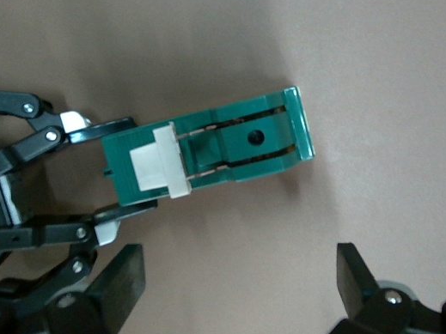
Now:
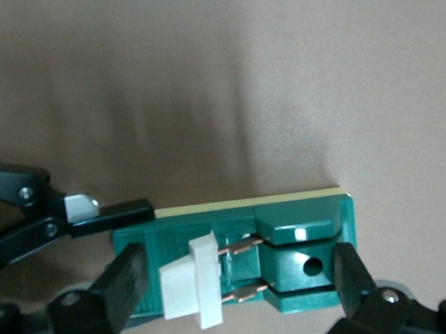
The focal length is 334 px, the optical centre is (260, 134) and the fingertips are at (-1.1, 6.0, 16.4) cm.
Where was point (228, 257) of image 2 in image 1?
[191, 145]
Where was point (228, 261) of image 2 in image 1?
[192, 148]
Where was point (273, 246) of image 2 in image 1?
[223, 127]
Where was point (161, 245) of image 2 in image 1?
[138, 142]
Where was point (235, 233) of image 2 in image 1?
[196, 126]
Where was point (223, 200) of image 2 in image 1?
[194, 111]
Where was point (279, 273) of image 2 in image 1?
[229, 146]
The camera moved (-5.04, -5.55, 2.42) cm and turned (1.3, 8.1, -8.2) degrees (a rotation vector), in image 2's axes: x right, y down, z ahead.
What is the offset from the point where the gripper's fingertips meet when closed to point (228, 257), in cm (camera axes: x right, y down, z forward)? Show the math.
In image 1: (191, 145)
Lens distortion: small
Without the rotation = (191, 145) rotated by (-1.3, -8.1, 8.2) degrees = (139, 139)
Parallax in y = 139 - 257 = -118 px
Pixels from centre = 139 - 134 = 5 px
Depth = (focal length * move down - pixels from centre * move ahead) / parallax = (334 * (-5.55) - 5 * 2.42) / (-118) = (-1853.7 - 12.1) / (-118) = -1865.8 / (-118) = 15.8 cm
Right of the camera = (x - centre x) * depth / focal length = (228 - 260) * 15.8 / 334 = -1.5 cm
Down from the camera = (y - centre y) * depth / focal length = (257 - 134) * 15.8 / 334 = 5.8 cm
From the fingertips = (right, down, depth) - fingertips = (-1.5, 5.8, 15.8) - (-1.1, 6.0, 16.4) = (-0.4, -0.2, -0.6) cm
Would closing now pinch that exact spot? yes
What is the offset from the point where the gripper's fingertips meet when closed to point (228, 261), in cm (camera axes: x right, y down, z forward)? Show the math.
In image 1: (192, 148)
Lens distortion: small
Without the rotation = (192, 148) rotated by (-1.3, -8.1, 8.2) degrees = (139, 143)
Parallax in y = 143 - 261 = -118 px
Pixels from centre = 143 - 134 = 9 px
Depth = (focal length * move down - pixels from centre * move ahead) / parallax = (334 * (-5.55) - 9 * 2.42) / (-118) = (-1853.7 - 21.78) / (-118) = -1875.48 / (-118) = 15.9 cm
Right of the camera = (x - centre x) * depth / focal length = (228 - 260) * 15.9 / 334 = -1.5 cm
Down from the camera = (y - centre y) * depth / focal length = (261 - 134) * 15.9 / 334 = 6.0 cm
From the fingertips = (right, down, depth) - fingertips = (-1.5, 6.0, 15.9) - (-1.1, 6.0, 16.4) = (-0.4, 0.0, -0.5) cm
Would closing now pinch that exact spot? yes
